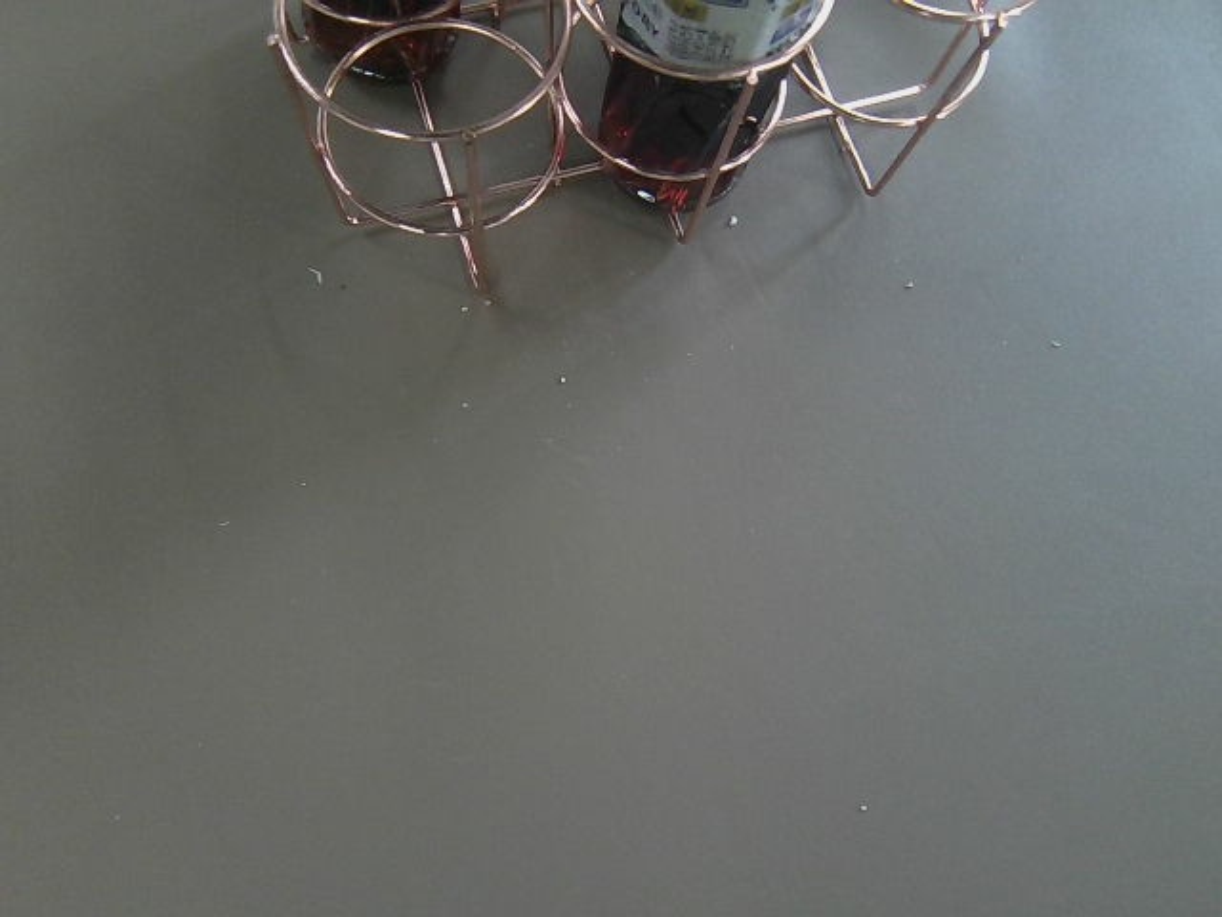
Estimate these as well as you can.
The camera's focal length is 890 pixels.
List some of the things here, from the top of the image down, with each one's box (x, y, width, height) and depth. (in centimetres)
1. dark glass bottle: [302, 0, 158, 82]; 36.4 cm
2. copper wire rack: [267, 0, 772, 304]; 40.6 cm
3. dark glass bottle: [598, 0, 189, 212]; 32.0 cm

